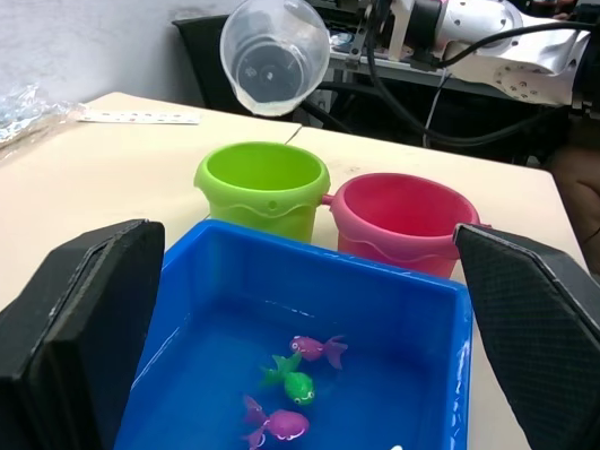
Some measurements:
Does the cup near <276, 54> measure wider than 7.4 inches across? nope
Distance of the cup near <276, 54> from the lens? Roughly 0.376 meters from the viewpoint.
